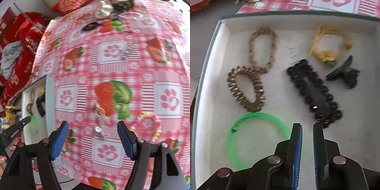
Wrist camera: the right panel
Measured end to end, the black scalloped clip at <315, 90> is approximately 0.08 meters.
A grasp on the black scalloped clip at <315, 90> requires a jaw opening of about 0.03 meters.
